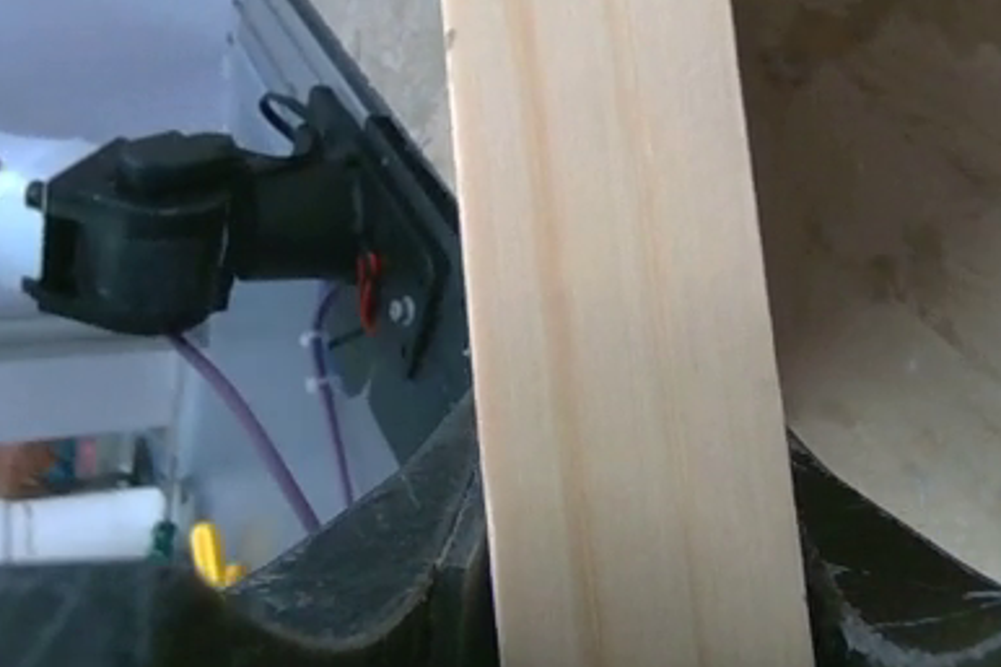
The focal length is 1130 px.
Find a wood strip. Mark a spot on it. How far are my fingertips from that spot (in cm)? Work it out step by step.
Where the fingertips would meet: at (636, 407), depth ≈ 14.8 cm
Wood strip: at (649, 580), depth ≈ 7.5 cm
Forward = object depth - fingertip depth = 7.5 - 14.8 = -7.3 cm
Right of the fingertips ≈ 0.2 cm
Down from the fingertips ≈ -0.1 cm
Straight-line distance = √(forward² + right² + down²) = √((-7.3)² + 0.2² + (-0.1)²) = 7.3 cm
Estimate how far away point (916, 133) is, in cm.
27.9
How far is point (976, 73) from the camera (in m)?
0.263
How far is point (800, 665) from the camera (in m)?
0.068
